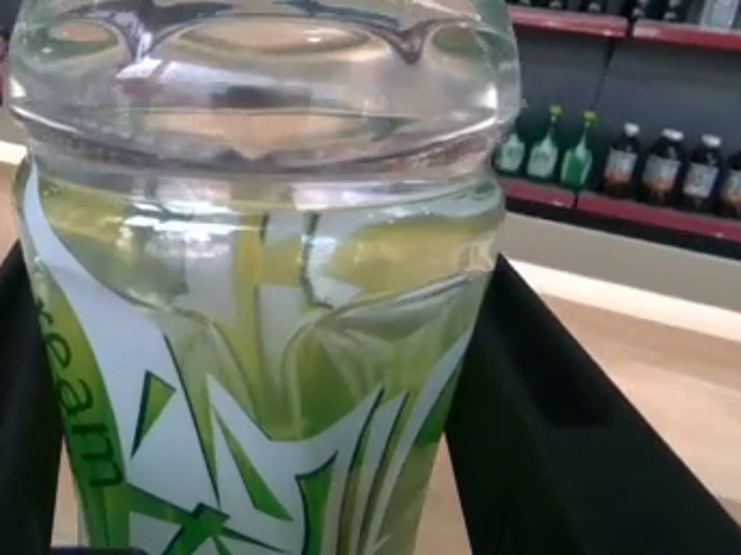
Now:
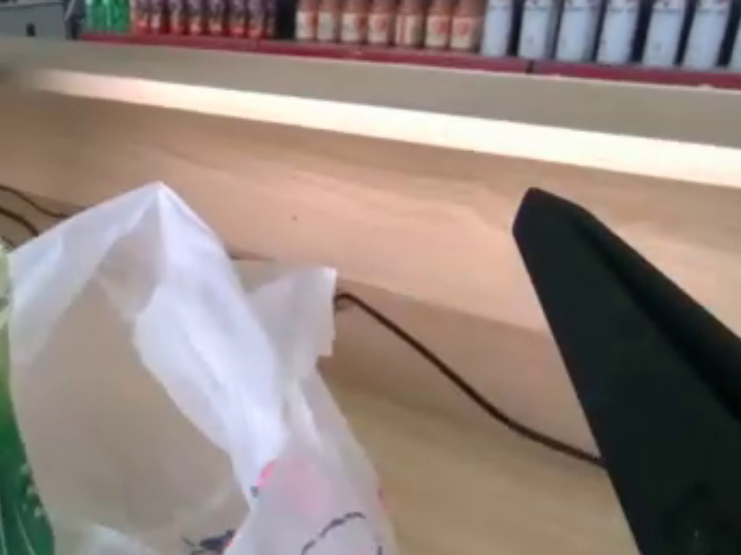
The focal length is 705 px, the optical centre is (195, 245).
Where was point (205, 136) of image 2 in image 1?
out of view
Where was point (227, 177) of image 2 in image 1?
out of view
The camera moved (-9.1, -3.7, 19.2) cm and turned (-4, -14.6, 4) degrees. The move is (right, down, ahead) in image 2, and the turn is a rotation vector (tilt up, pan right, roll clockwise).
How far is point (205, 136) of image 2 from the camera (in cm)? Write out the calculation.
Match in image 1: out of view, so can't triangulate
Estimated depth ≈ 54.3 cm
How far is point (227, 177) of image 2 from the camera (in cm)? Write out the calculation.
Match in image 1: out of view, so can't triangulate
Estimated depth ≈ 54.8 cm
